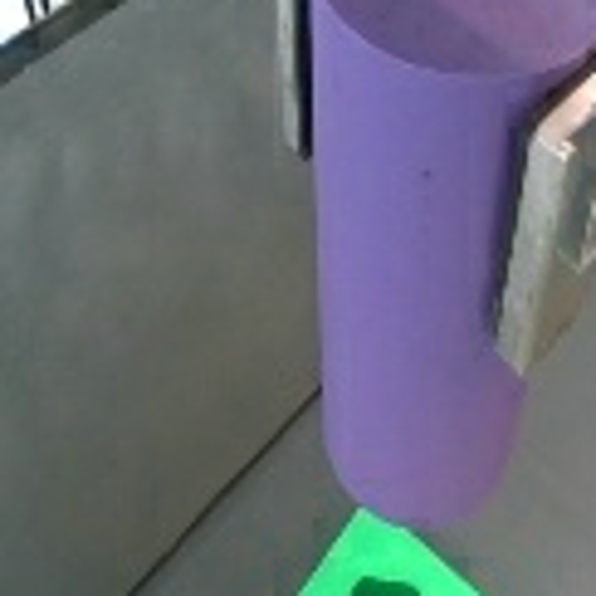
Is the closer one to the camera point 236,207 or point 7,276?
point 7,276

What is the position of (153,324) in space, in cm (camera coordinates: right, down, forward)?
(-8.1, 1.2, 44.9)

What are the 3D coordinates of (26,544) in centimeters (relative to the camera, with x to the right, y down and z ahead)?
(-14.2, 9.8, 41.3)

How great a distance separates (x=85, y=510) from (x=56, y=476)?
2.1 cm

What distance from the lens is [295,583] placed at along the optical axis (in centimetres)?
43.3

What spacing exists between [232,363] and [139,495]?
0.079m

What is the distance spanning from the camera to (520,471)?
1.492 feet

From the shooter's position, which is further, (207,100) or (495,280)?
(207,100)

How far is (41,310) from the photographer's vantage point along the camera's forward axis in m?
0.422

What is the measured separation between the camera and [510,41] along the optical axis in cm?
11.9

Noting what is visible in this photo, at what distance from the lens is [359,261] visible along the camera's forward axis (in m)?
0.147

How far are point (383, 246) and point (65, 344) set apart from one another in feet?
1.050

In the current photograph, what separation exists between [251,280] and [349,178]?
34.2 cm

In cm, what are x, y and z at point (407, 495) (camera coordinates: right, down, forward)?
(2.7, 3.6, 18.2)

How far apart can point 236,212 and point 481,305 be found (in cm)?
33.9

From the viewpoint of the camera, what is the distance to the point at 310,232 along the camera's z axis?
0.496 meters

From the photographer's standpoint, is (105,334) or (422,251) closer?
(422,251)

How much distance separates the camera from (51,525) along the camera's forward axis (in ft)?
1.375

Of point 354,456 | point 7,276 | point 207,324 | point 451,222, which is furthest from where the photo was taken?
point 207,324

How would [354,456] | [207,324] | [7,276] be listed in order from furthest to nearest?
[207,324], [7,276], [354,456]

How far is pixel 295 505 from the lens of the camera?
459 millimetres

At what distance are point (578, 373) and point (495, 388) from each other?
356 millimetres

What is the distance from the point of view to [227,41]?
476mm
